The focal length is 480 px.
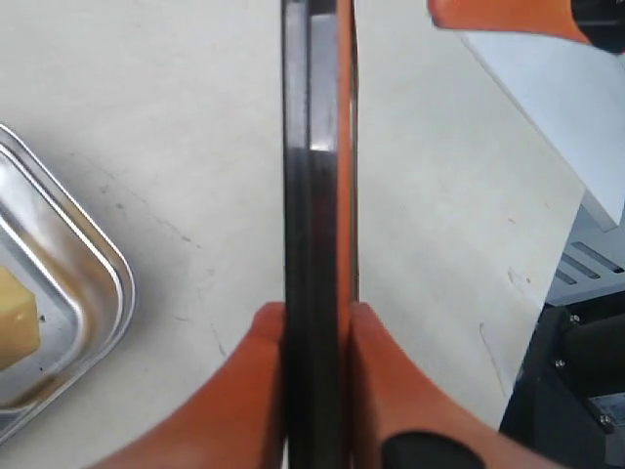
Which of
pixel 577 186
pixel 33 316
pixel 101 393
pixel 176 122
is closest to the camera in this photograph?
pixel 33 316

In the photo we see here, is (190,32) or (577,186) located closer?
(190,32)

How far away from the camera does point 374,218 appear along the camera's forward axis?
0.47 meters

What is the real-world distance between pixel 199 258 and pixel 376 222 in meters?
0.19

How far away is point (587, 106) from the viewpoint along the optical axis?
3.263ft

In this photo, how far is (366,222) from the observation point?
46.3cm

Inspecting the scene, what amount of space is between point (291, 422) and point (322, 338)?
1.8cm

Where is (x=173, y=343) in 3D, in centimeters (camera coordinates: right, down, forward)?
(-8.8, 8.3, 30.7)

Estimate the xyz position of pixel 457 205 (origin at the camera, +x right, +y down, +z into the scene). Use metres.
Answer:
(0.171, -0.008, 0.563)

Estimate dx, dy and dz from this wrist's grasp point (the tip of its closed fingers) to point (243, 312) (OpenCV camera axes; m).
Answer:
(-0.050, 0.039, 0.225)

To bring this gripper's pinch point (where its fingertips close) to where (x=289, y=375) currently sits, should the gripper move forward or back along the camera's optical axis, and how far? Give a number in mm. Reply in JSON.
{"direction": "back", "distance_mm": 26}

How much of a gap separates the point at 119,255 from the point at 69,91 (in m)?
0.16

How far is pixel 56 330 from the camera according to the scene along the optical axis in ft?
0.90

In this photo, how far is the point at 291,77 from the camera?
3.38 inches

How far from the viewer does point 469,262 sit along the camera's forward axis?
0.52 metres

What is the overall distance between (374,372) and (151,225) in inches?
11.12

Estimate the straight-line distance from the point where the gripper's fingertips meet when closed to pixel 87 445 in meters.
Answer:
0.20

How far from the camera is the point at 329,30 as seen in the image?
0.278 feet

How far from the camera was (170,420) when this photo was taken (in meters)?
0.07

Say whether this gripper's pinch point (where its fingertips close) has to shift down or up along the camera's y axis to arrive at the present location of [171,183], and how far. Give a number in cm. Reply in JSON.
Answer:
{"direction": "up", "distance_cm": 5.4}

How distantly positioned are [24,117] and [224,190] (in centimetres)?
14.3

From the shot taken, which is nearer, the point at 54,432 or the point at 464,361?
the point at 54,432

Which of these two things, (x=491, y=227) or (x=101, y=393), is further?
(x=491, y=227)

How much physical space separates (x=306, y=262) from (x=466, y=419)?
0.119 feet

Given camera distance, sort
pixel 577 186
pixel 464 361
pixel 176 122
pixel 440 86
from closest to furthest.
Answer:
pixel 176 122 < pixel 464 361 < pixel 440 86 < pixel 577 186

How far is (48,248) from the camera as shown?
281 mm

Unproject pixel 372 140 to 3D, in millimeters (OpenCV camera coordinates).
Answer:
(68, -80, 533)
